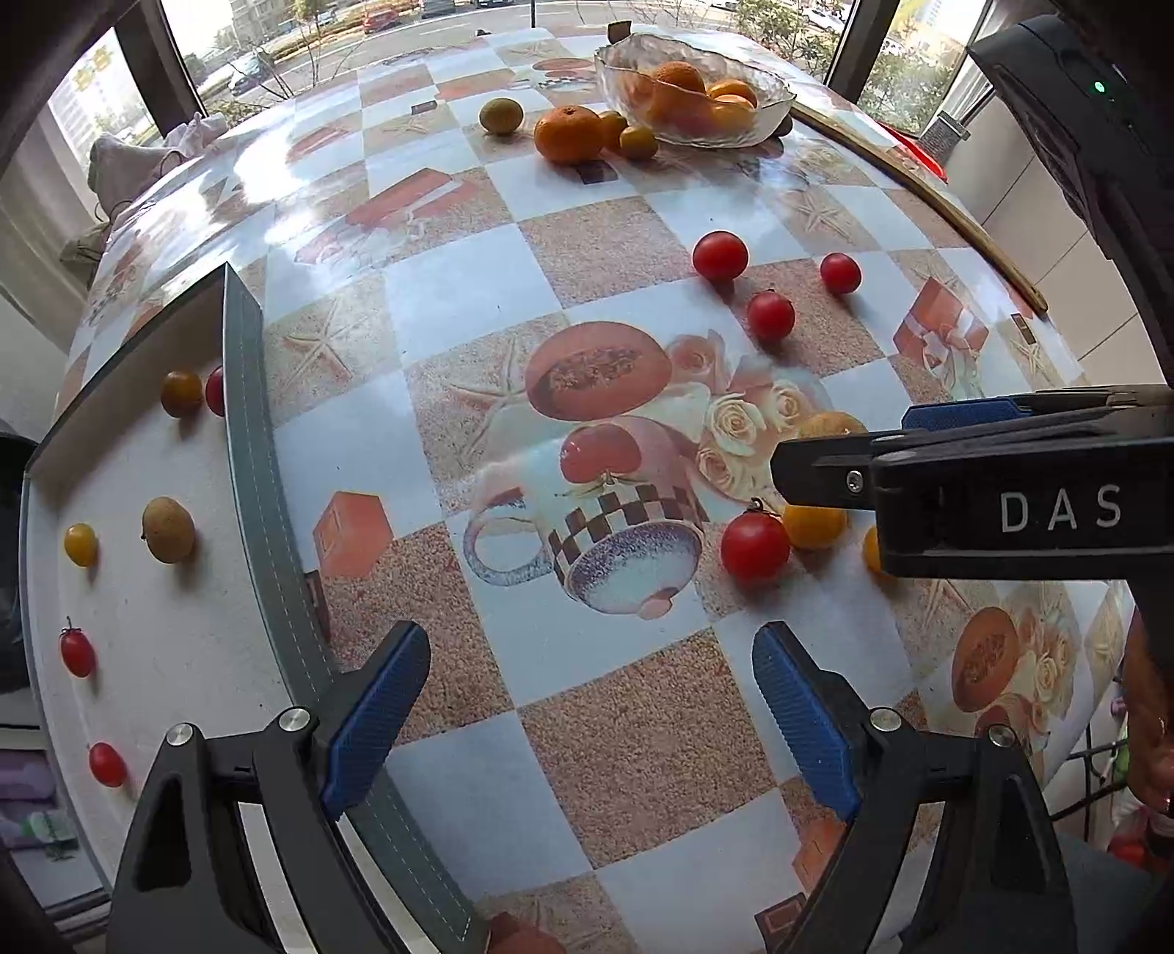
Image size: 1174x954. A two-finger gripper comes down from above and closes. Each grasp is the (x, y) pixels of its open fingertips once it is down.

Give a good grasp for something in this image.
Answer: [[797, 252], [874, 310]]

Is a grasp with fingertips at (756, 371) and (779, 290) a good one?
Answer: Yes

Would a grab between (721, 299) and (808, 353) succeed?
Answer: Yes

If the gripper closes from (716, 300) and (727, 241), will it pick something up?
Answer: Yes

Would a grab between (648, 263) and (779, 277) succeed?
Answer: Yes

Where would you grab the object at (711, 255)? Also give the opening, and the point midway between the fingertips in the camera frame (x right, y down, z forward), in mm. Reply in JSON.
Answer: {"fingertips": [[677, 276], [751, 259]], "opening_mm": 41, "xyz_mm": [54, -102, 172]}

